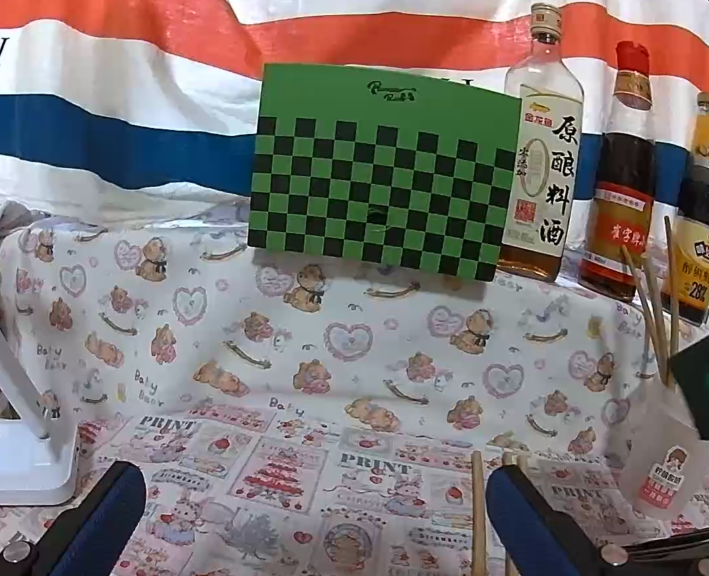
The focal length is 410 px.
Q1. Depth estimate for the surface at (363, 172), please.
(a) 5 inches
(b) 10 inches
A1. b

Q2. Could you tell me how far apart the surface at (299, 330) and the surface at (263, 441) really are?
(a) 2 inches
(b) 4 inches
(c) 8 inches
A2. b

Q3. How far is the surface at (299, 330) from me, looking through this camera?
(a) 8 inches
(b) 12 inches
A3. b

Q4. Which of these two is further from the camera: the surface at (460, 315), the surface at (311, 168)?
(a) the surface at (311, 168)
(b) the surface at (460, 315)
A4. b

